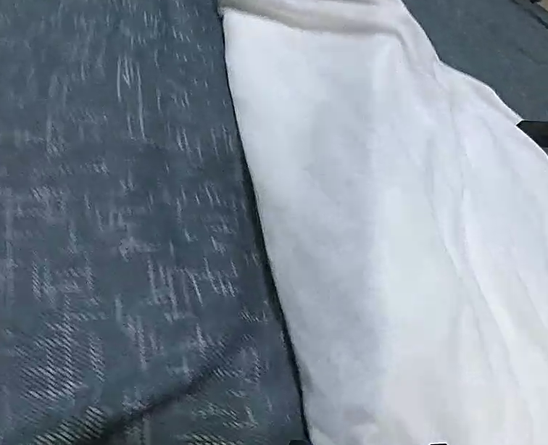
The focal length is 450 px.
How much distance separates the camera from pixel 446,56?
372 mm

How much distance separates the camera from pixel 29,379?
111 mm

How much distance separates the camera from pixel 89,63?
191 mm

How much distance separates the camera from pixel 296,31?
233 mm

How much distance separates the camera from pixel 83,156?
161 mm

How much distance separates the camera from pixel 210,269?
156 mm

